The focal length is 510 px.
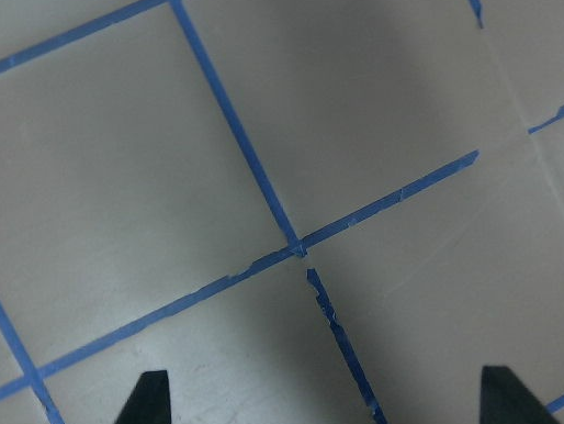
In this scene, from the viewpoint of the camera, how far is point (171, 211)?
0.43m

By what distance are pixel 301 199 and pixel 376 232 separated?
74 mm

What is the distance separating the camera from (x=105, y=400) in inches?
16.85

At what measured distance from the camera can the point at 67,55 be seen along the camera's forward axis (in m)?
0.41

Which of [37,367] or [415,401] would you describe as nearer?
[37,367]

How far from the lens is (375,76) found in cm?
44.6

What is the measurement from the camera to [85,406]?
42.6cm

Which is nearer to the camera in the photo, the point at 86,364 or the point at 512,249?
the point at 86,364

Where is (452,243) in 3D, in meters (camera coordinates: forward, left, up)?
(0.460, -0.154, -0.028)

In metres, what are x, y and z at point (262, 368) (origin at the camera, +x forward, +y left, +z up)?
(0.443, 0.017, -0.135)

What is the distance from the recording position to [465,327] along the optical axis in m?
0.46

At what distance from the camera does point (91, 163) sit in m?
0.42

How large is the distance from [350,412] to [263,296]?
130 mm

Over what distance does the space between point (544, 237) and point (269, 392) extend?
287 mm

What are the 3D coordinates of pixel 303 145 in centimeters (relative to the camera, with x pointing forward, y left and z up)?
(44.0, -1.9, 5.8)

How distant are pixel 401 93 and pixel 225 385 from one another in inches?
11.65

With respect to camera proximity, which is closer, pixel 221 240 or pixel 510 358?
pixel 221 240

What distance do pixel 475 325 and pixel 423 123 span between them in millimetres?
189

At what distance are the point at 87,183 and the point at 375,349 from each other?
0.29m

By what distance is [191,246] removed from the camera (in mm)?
432

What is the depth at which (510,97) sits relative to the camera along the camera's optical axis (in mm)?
462
